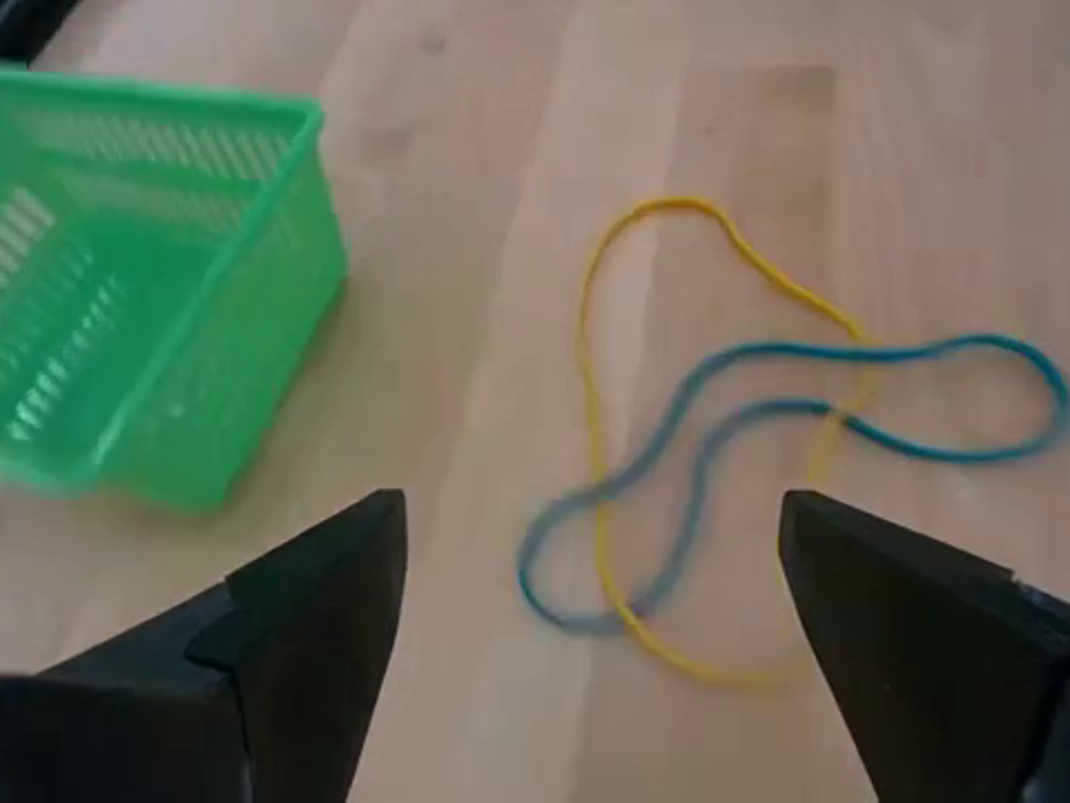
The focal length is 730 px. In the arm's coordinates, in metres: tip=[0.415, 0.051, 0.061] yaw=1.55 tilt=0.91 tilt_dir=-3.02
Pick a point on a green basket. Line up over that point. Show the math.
Green basket: at (76, 246)
Going straight down, the gripper lands at: (629, 639)
Offset right in the image ≈ -0.192 m
Offset up in the image ≈ 0.148 m
Image right, in the arm's axes = (cos(yaw), sin(yaw)) = (cos(1.55), sin(1.55)) = (0.021, 1.000)
Image up, in the arm's axes = (-sin(yaw), cos(yaw)) = (-1.000, 0.021)
Move = offset right × image right + offset up × image up = -0.192 × (0.021, 1.000) + 0.148 × (-1.000, 0.021) = (-0.152, -0.189) m
Goal = tip + move = (0.415, 0.051) + (-0.152, -0.189) = (0.263, -0.138) m
Distance to move = √((-0.152)² + (-0.189)²) = 0.243 m
Lined up before the move (within 0.02 m)? 0.243 ≥ 0.02, so no
